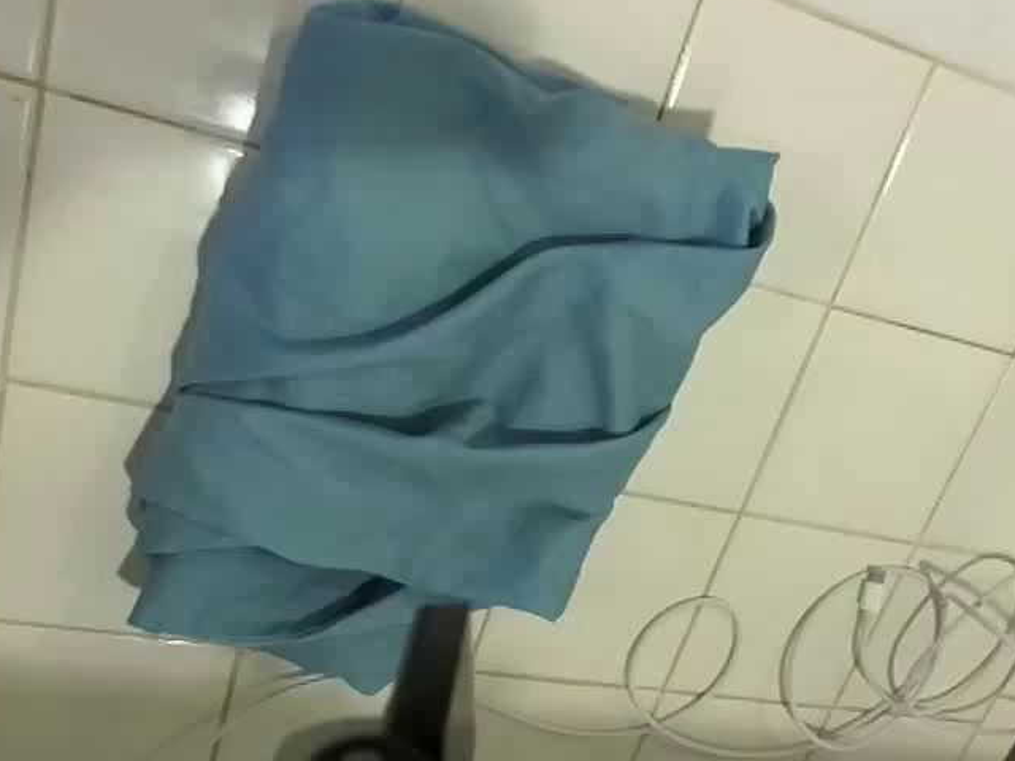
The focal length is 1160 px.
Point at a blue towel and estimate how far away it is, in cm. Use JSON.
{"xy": [482, 246], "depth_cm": 42.1}
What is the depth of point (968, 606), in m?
0.667
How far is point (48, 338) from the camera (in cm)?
45.3
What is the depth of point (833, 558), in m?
0.624
